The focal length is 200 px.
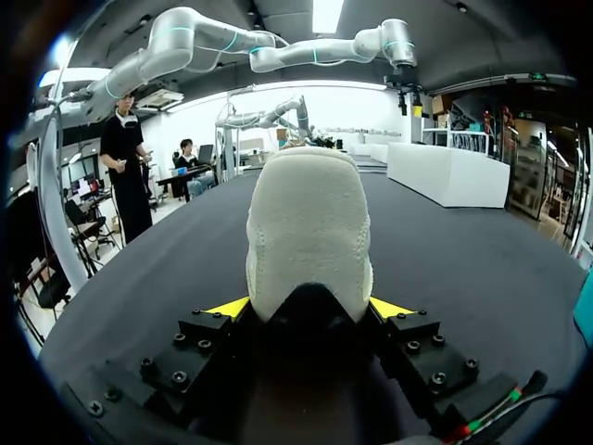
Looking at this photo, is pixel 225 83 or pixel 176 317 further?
pixel 225 83

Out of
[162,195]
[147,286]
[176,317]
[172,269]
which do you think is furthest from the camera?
[162,195]

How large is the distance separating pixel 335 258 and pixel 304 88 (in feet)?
16.215

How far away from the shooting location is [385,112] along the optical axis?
3.843 m

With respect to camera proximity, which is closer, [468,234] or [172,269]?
[172,269]

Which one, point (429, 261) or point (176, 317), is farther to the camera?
point (429, 261)

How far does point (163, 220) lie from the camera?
36.7 cm

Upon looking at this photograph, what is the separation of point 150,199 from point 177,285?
197.71 inches

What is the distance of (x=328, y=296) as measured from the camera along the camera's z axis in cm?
7.1

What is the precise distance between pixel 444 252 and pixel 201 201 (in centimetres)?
57.0

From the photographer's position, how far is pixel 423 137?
3835mm

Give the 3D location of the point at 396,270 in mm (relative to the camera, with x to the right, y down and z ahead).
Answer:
(93, 46, 193)

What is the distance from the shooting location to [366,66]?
3.317 metres

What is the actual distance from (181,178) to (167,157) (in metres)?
4.369

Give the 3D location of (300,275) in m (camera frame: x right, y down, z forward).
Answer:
(-0.004, 0.019, 0.074)

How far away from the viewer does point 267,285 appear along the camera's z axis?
76 millimetres

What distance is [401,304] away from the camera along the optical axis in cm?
14.8

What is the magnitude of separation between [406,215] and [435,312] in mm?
240

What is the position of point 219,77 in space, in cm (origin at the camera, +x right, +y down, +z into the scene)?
(-225.5, -372.6, 333.5)

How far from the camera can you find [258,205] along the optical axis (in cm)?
7.6

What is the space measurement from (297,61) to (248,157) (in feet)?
13.100

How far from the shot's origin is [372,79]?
11.361 ft

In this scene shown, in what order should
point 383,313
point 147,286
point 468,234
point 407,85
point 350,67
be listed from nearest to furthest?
point 383,313
point 147,286
point 468,234
point 407,85
point 350,67
